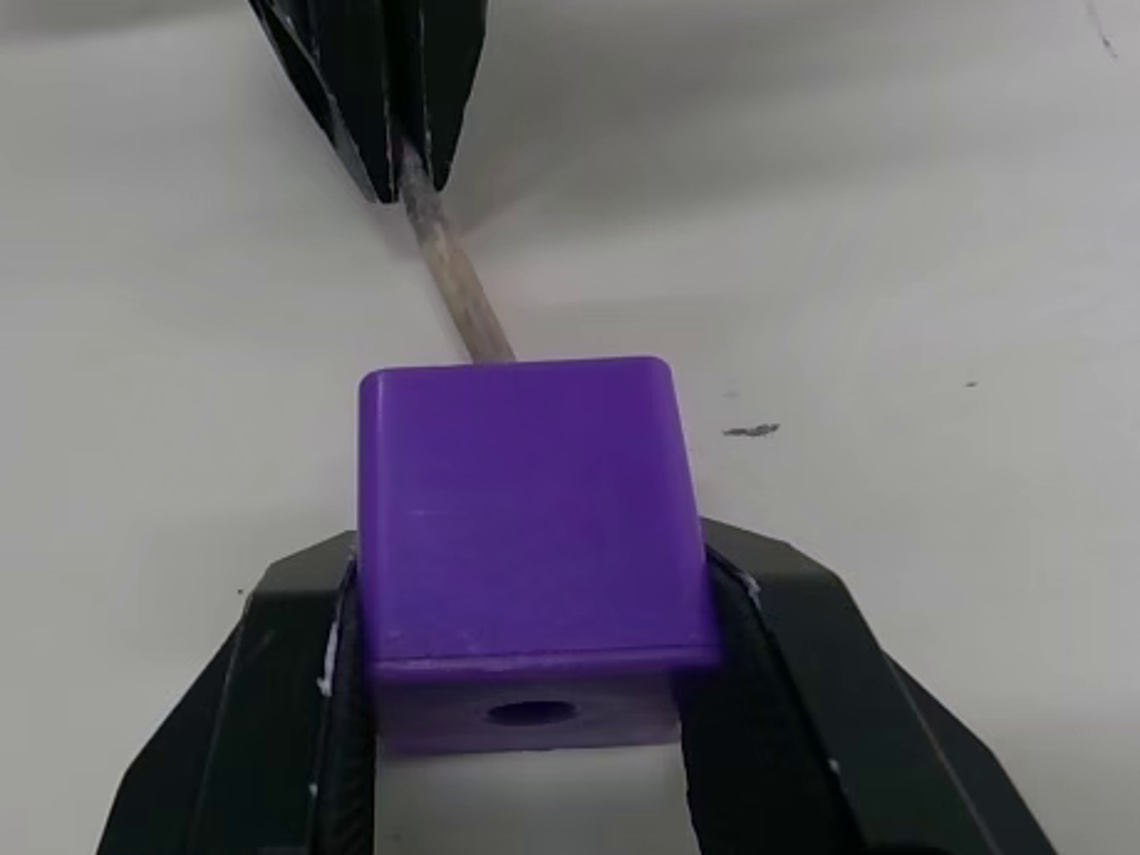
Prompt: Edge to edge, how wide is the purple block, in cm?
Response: Approx. 2.8 cm

